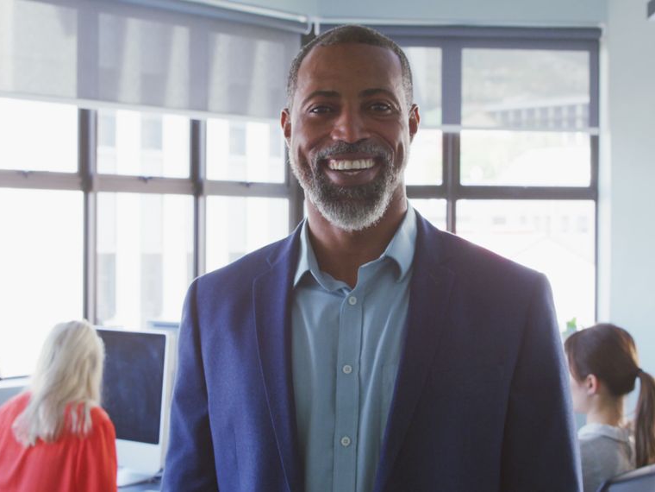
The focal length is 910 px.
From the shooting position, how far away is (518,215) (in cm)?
552

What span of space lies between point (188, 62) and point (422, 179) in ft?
5.07

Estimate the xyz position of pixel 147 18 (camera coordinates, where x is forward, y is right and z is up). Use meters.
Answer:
(4.73, -0.92, 1.17)

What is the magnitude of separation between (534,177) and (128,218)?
243 centimetres

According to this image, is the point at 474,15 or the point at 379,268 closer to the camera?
the point at 379,268

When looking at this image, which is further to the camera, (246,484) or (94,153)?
(94,153)

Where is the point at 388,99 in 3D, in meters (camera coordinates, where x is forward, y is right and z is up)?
(1.32, 0.09, 0.21)

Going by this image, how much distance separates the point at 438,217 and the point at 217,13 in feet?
5.73

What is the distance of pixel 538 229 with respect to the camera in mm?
5544

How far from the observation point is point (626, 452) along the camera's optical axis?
99.4 inches

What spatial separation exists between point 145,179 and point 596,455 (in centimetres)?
301

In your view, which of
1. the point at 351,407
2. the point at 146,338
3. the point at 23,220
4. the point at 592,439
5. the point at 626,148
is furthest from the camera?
the point at 626,148

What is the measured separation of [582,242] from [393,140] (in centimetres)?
447

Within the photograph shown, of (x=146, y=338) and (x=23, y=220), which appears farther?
(x=23, y=220)

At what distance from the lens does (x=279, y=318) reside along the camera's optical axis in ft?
4.36

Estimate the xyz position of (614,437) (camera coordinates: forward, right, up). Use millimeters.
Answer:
(2527, 806, -536)

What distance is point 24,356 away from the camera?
14.5ft

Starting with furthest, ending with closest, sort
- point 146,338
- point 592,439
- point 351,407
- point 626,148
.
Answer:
point 626,148
point 146,338
point 592,439
point 351,407

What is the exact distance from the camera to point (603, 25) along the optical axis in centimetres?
536

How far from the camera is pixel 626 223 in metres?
5.20

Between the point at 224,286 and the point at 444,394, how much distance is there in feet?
1.29

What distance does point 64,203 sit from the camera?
4.53 m

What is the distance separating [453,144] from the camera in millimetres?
5424
